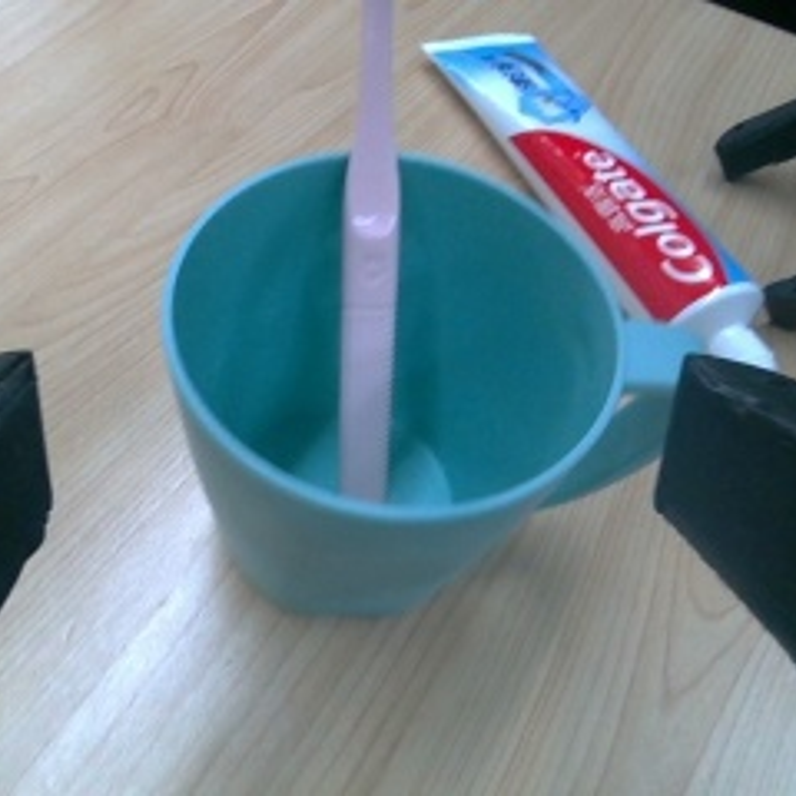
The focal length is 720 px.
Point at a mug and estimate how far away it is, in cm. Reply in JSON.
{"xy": [535, 376], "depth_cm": 17.0}
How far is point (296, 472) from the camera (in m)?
0.224
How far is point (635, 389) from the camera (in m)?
0.145
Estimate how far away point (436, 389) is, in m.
0.209
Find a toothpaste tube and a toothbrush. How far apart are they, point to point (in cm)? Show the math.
Toothpaste tube: at (681, 283), depth ≈ 23.7 cm
Toothbrush: at (373, 180), depth ≈ 15.3 cm
Gap in the image plane ≈ 11.0 cm
Depth gap = 23.7 − 15.3 = 8.4 cm
Straight-line distance = √(gap in the image plane² + depth gap²) = √(11.0² + 8.4²) = 13.8 cm
